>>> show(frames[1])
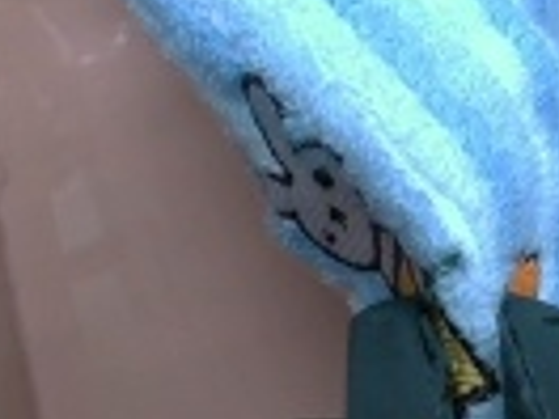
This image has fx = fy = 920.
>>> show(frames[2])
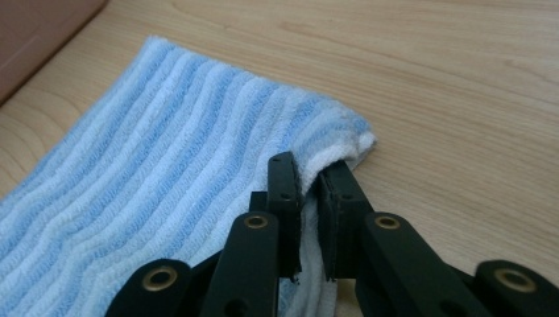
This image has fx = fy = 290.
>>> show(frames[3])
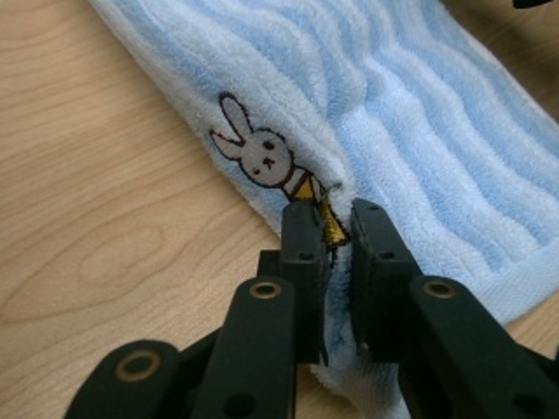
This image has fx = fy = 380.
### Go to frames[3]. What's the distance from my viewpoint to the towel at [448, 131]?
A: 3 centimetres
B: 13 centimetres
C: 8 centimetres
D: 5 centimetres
B: 13 centimetres

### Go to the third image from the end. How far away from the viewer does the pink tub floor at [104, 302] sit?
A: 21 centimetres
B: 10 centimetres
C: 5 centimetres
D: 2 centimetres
A: 21 centimetres

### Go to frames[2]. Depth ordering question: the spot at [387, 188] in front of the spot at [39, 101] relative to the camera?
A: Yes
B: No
A: Yes

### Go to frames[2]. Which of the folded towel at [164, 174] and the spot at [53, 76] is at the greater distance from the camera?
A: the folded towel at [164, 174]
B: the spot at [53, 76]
B: the spot at [53, 76]

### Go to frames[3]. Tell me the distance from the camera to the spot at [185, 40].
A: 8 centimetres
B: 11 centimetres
B: 11 centimetres

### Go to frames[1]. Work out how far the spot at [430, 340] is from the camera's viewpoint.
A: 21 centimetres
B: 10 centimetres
B: 10 centimetres

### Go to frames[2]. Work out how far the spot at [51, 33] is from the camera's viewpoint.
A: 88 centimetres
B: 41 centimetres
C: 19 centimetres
C: 19 centimetres

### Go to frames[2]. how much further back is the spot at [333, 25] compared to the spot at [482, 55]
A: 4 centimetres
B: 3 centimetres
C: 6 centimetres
B: 3 centimetres

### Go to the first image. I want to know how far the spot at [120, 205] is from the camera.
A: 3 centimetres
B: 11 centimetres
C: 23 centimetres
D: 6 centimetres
C: 23 centimetres

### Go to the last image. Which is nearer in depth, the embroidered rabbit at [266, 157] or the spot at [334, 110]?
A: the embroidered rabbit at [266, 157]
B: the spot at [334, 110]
A: the embroidered rabbit at [266, 157]

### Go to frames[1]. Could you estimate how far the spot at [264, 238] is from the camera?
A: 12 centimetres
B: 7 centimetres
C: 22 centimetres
C: 22 centimetres

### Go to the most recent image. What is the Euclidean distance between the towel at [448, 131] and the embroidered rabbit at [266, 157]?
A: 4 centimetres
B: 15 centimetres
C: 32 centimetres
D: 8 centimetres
D: 8 centimetres

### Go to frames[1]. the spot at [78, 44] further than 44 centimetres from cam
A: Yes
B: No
B: No

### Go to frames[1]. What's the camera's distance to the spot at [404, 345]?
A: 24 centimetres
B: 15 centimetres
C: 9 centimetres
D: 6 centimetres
C: 9 centimetres

